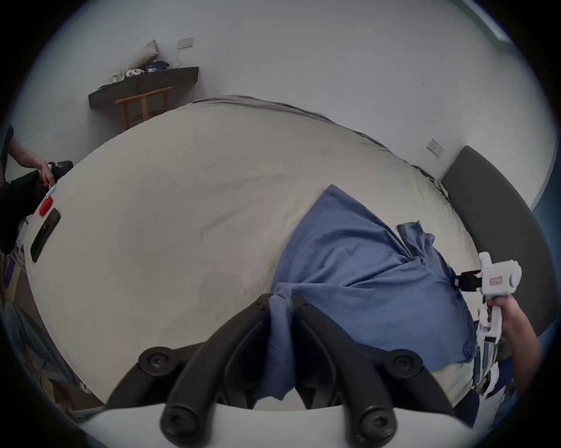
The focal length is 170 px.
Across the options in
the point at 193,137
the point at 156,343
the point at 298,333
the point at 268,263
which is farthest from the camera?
the point at 193,137

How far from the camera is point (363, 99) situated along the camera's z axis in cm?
83.2

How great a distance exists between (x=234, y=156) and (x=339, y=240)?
32.3 cm

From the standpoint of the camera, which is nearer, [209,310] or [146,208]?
[209,310]

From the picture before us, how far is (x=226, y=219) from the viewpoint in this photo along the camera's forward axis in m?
0.267

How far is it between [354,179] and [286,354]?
0.506 metres

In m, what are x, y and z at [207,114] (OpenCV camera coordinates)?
(-0.332, -0.498, 0.595)

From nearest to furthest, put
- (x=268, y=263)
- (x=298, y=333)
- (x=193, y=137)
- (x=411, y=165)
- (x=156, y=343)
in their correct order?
(x=298, y=333) → (x=156, y=343) → (x=268, y=263) → (x=193, y=137) → (x=411, y=165)

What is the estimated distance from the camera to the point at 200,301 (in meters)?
0.178

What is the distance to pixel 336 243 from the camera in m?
0.284

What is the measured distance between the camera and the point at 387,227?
342 millimetres

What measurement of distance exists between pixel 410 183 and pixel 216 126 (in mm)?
929

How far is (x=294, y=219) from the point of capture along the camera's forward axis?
30.2cm

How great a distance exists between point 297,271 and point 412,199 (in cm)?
63.1

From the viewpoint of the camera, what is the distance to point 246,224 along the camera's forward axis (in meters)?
0.270

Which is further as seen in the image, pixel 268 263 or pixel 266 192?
pixel 266 192

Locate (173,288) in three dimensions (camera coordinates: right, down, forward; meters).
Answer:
(-0.139, 0.083, 0.177)

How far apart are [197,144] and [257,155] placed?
0.184 meters

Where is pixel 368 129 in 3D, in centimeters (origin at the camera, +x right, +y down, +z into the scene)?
(64.2, -69.7, 98.4)

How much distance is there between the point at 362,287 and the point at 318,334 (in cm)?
19.1

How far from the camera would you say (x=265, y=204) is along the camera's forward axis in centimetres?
31.0

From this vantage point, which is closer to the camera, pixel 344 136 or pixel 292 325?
pixel 292 325

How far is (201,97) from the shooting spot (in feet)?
3.380
